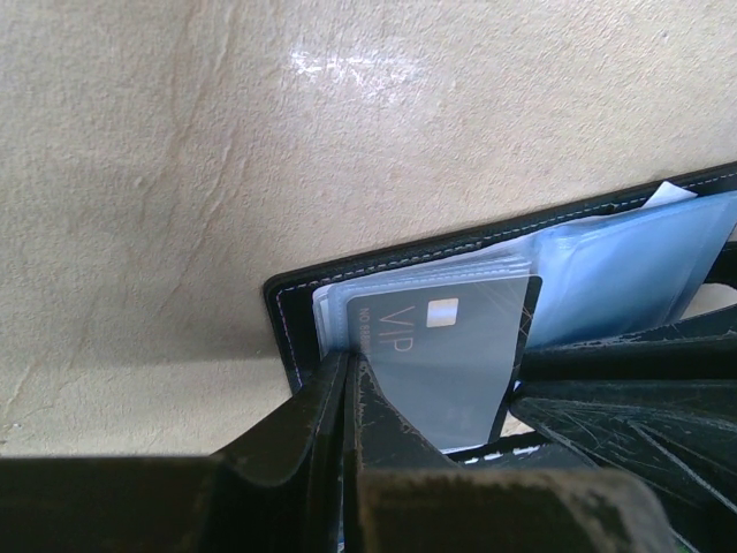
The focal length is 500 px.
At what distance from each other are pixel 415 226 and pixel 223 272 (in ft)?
0.16

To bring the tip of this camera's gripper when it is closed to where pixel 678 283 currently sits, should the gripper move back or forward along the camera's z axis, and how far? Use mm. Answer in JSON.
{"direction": "forward", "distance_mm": 24}

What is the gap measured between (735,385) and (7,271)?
181 millimetres

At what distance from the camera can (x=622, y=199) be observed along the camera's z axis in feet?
0.47

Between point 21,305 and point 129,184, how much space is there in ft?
0.13

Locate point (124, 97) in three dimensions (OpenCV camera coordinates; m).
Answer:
(-0.041, -0.030, 0.083)

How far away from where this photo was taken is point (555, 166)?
127 millimetres

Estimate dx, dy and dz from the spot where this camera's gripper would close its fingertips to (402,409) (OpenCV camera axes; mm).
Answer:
(18, 19, 19)

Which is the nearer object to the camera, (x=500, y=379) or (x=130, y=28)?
(x=130, y=28)

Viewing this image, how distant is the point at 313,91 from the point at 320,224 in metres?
0.03

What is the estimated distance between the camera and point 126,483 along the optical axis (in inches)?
1.24

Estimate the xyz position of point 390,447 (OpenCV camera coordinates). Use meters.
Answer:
(0.004, 0.027, 0.078)

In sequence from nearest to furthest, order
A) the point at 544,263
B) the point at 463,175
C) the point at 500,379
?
the point at 463,175
the point at 544,263
the point at 500,379

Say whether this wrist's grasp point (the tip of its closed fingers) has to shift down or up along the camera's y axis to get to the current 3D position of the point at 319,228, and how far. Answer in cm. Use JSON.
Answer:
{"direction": "up", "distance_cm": 3.7}

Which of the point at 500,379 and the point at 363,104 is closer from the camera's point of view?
the point at 363,104

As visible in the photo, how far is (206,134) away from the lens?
0.09 m

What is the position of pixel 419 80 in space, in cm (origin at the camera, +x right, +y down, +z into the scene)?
(1.0, -3.9, 9.8)

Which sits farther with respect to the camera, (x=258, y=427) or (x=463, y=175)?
(x=463, y=175)

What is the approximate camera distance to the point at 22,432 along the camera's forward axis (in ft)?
0.43

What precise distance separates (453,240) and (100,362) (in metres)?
0.10

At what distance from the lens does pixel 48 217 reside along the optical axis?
0.09 meters

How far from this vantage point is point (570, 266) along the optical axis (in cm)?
14.8

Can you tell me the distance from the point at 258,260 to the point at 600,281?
10.9 cm

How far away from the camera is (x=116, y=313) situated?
0.377ft

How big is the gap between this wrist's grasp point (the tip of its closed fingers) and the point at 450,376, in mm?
37

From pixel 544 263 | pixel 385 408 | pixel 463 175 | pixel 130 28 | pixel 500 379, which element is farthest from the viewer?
pixel 500 379

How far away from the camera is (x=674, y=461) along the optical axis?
14.9cm
